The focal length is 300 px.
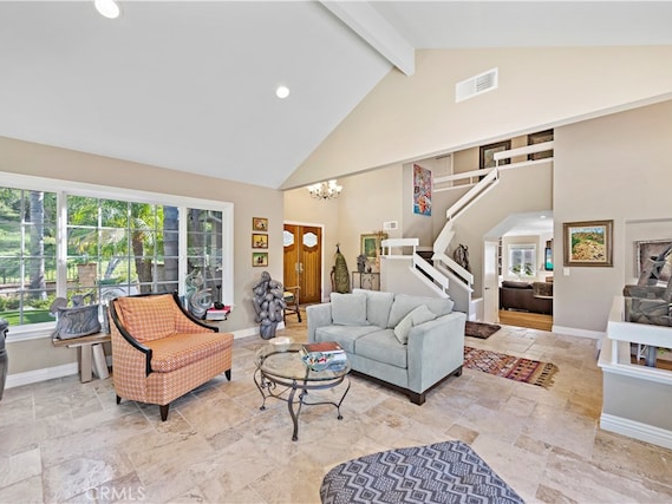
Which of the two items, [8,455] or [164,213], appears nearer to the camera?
[8,455]

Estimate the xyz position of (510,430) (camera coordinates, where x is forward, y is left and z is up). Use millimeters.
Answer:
(2342, -1381, -1405)

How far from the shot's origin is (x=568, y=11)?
207 centimetres

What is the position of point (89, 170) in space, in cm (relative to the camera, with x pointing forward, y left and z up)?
(364, 285, 94)

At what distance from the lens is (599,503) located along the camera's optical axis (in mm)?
1618

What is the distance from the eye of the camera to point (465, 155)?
366 inches

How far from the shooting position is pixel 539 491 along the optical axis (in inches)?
67.8

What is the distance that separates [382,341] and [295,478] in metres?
1.49

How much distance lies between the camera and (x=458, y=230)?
7.13 m

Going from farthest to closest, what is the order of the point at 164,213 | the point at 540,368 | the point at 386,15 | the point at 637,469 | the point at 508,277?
the point at 508,277 → the point at 164,213 → the point at 540,368 → the point at 386,15 → the point at 637,469

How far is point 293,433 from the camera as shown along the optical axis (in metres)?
2.31

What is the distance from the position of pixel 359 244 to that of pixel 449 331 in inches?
213

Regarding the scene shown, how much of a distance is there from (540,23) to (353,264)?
672 centimetres

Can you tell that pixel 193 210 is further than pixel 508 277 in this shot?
No

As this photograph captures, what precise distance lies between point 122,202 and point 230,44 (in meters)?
2.41

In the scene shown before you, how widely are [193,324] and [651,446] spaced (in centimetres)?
413

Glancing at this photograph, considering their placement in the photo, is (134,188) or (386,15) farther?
(134,188)

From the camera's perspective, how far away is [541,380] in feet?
10.5

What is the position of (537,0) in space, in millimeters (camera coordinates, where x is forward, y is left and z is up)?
(2070, -1414, 1756)

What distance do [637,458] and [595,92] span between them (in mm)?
2679

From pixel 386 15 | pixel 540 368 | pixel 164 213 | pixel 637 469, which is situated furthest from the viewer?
pixel 164 213

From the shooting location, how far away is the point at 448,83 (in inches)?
126

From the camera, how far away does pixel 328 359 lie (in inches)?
100
